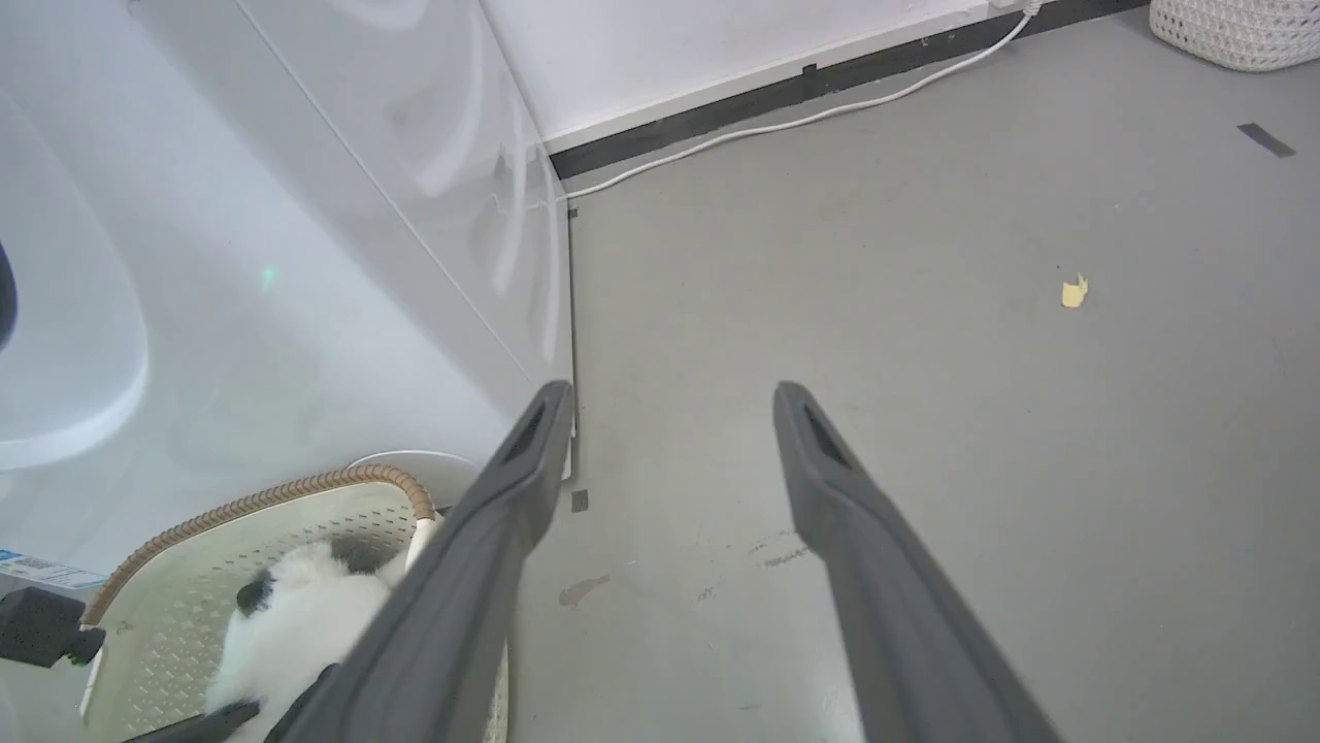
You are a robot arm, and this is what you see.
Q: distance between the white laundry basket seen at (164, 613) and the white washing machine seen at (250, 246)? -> 36.5 cm
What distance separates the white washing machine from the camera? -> 22.8 cm
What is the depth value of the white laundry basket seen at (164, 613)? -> 38.4 cm
